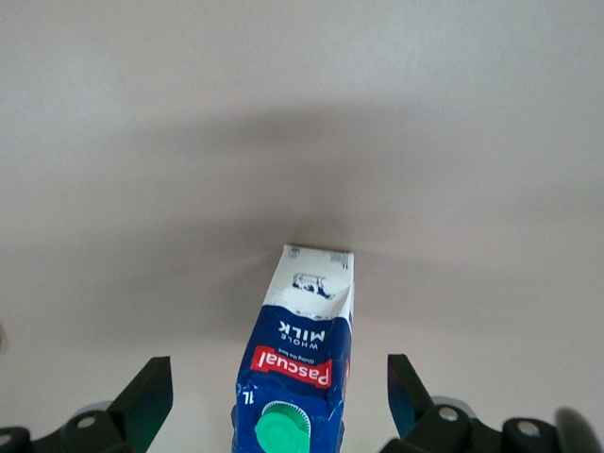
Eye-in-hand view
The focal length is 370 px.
- 20 cm: is pixel (392, 336) farther than that from the camera?
- Yes
- 10 cm: is the milk at (302, 350) farther than that from the camera?
- Yes
- 10 cm: is pixel (481, 29) farther than that from the camera?
- Yes
- 70 cm: is pixel (173, 82) farther than that from the camera?
- No
